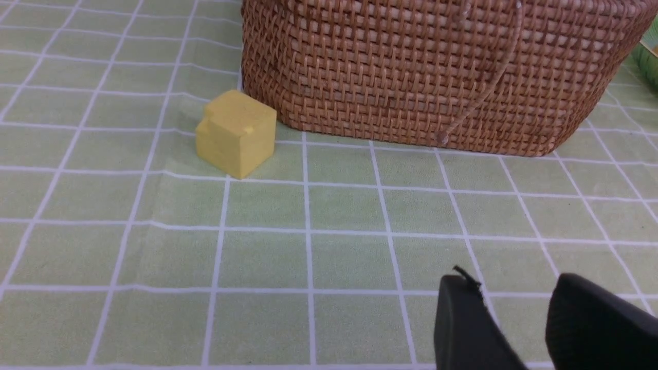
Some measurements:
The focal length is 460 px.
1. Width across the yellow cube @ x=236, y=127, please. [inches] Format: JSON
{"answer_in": 2.0}
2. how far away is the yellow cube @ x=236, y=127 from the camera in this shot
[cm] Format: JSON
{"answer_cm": 26.5}
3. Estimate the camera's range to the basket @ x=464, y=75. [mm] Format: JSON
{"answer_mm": 293}
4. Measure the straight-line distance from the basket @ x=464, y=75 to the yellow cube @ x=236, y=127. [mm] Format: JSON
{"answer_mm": 146}
